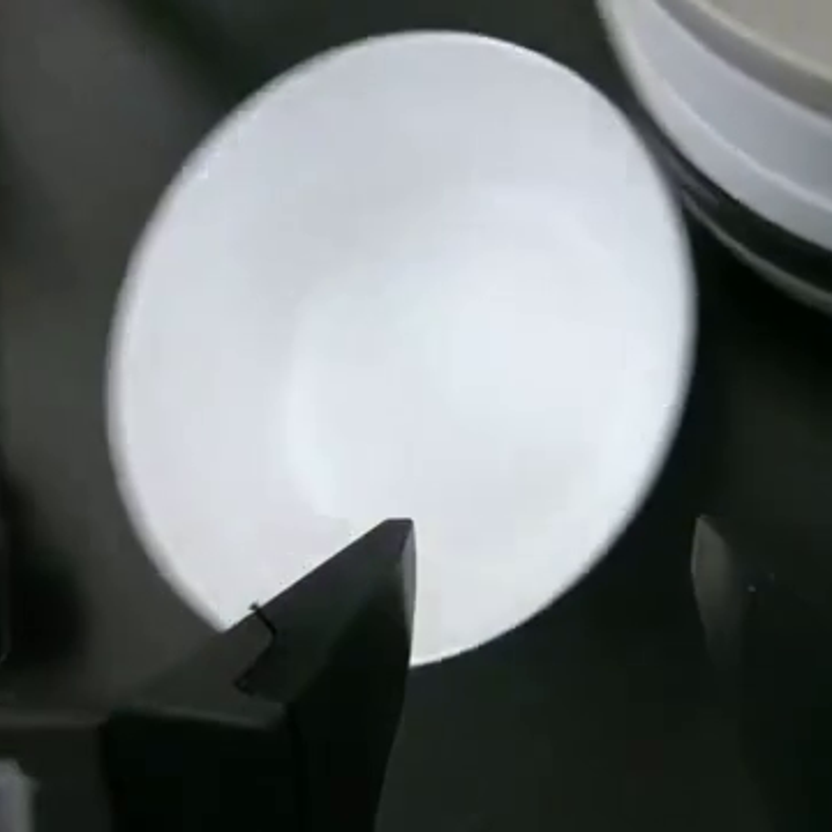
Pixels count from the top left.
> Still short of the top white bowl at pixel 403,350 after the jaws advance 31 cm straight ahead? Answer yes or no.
no
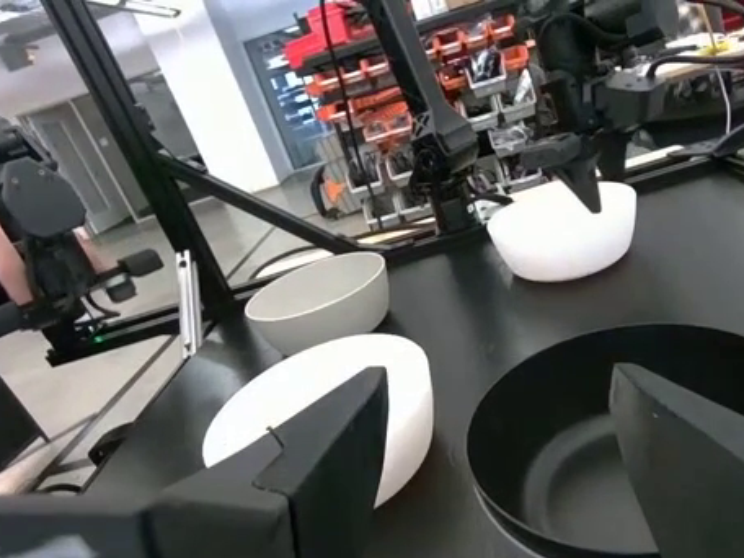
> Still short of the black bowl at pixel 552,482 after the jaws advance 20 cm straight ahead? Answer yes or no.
no
